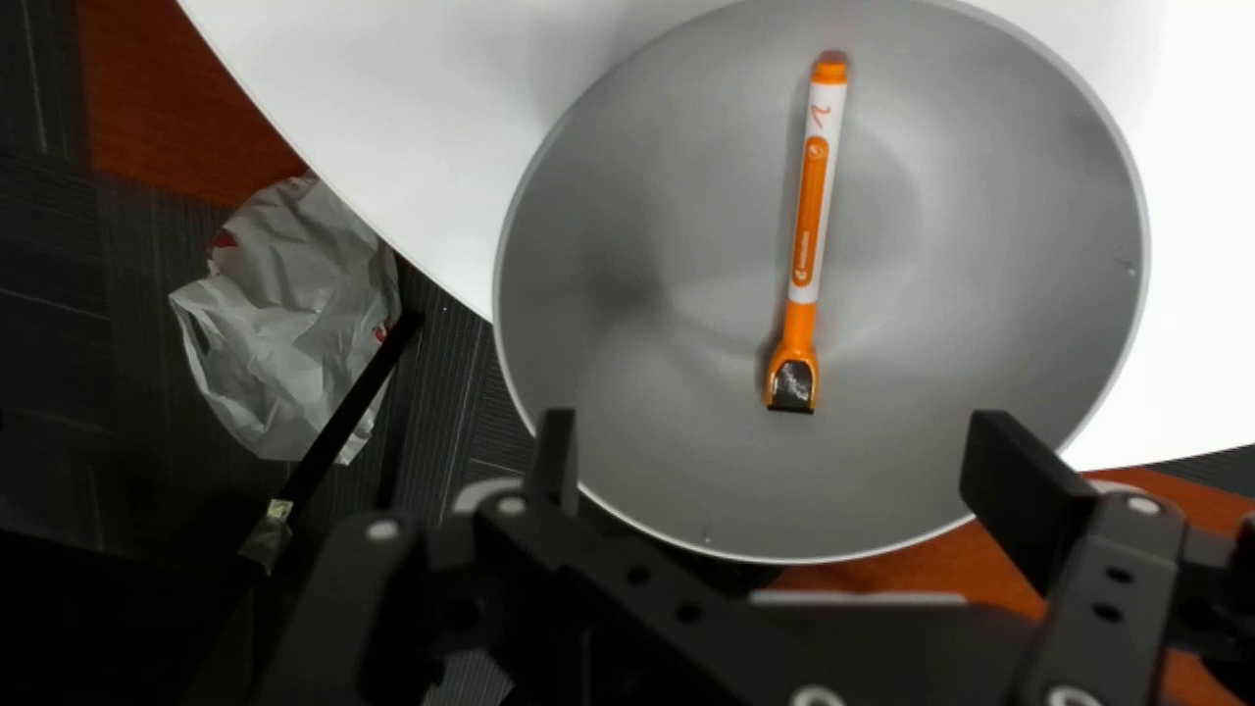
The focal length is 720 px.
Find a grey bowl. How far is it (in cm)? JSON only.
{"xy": [986, 253], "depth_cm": 23.4}
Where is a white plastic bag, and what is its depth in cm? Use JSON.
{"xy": [289, 312], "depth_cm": 87.5}
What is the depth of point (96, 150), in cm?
102.7
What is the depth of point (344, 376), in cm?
100.7
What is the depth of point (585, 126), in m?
0.174
